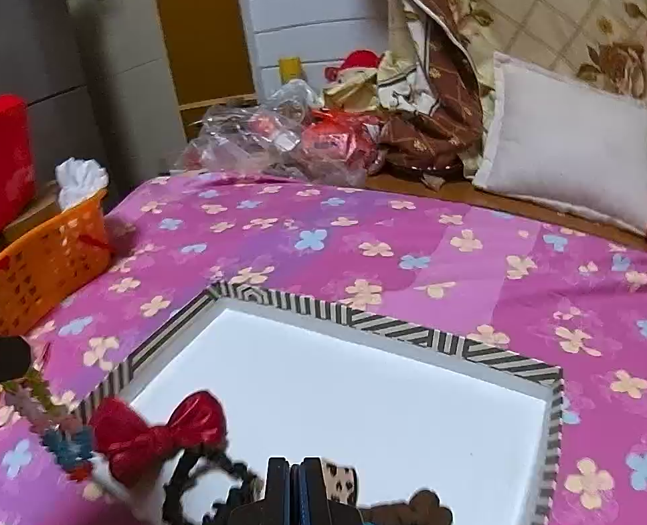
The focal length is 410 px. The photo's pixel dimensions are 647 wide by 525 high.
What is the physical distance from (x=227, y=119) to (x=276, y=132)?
121mm

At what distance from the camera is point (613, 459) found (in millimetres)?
228

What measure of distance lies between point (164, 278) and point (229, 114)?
526 millimetres

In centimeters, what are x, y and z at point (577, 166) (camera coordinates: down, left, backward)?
(-22.0, -49.7, -69.4)

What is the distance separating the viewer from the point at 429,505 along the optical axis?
197 millimetres

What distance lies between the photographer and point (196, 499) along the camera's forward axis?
229 millimetres

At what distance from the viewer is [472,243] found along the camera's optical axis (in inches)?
20.08

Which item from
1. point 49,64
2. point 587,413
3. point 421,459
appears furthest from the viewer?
point 49,64

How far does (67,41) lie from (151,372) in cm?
135.4

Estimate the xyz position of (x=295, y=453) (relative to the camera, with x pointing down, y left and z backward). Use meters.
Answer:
(0.129, 0.018, -0.260)

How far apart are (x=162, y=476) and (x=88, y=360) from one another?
0.598 ft

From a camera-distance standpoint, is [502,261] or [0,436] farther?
[502,261]

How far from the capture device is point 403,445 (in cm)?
25.9

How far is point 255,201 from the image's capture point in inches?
28.06

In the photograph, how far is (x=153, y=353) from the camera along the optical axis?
0.33 m

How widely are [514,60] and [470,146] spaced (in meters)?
0.29

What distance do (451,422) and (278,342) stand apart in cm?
16.9

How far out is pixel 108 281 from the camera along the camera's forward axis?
52.0cm

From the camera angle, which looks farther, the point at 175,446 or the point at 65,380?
the point at 65,380

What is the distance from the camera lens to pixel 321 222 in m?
0.60

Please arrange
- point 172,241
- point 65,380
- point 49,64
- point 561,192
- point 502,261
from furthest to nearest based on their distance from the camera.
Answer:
point 49,64 → point 561,192 → point 172,241 → point 502,261 → point 65,380

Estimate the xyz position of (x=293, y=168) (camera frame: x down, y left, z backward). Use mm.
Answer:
(-199, 59, -855)
